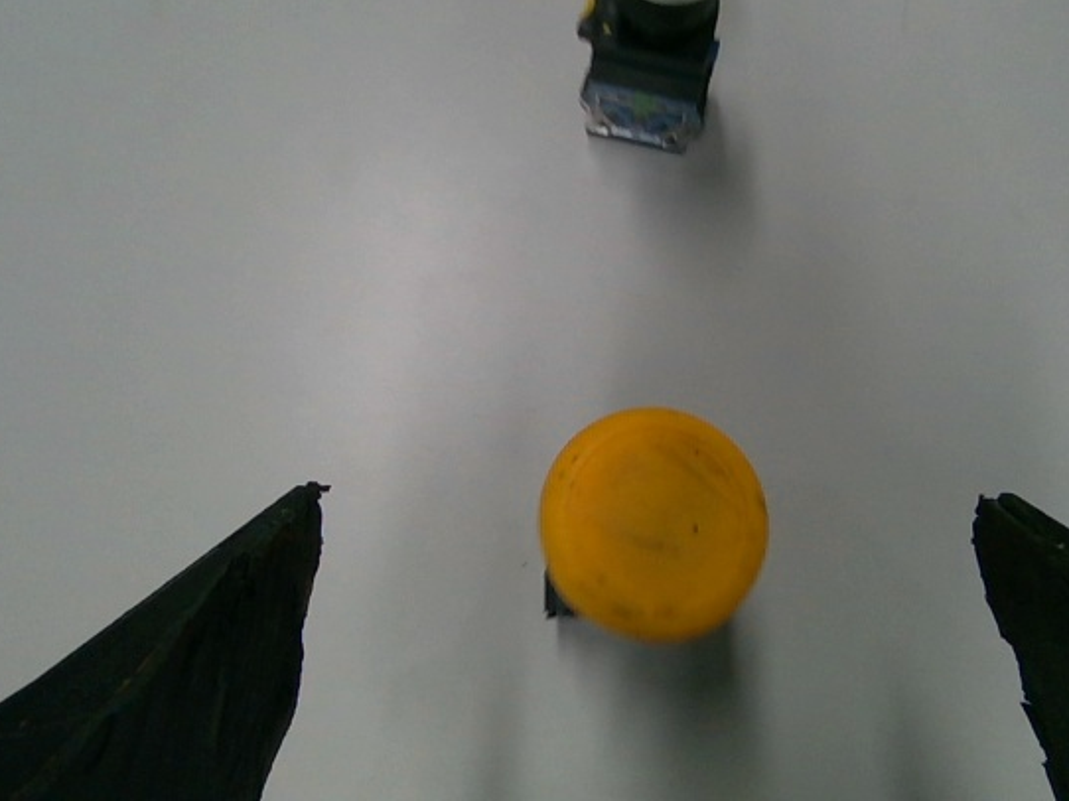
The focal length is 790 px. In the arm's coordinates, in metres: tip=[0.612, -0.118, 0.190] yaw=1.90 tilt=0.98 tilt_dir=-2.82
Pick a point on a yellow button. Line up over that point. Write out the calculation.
Yellow button: pixel (653, 500)
Going straight down, the gripper lands at: (620, 552)
Error right in the image: about 0.006 m
Error up in the image: about 0.008 m
Image right, in the arm's axes = (cos(yaw), sin(yaw)) = (cos(1.90), sin(1.90)) = (-0.323, 0.946)
Image up, in the arm's axes = (-sin(yaw), cos(yaw)) = (-0.946, -0.323)
Move = error right * image right + error up * image up = 0.006 * (-0.323, 0.946) + 0.008 * (-0.946, -0.323) = (-0.010, 0.003) m
New position = tip + move = (0.612, -0.118) + (-0.010, 0.003) = (0.602, -0.115) m
Distance to move = sqrt((-0.010)^2 + 0.003^2) = 0.010 m
Lined up already (within 0.02 m)? 0.010 < 0.02, so yes
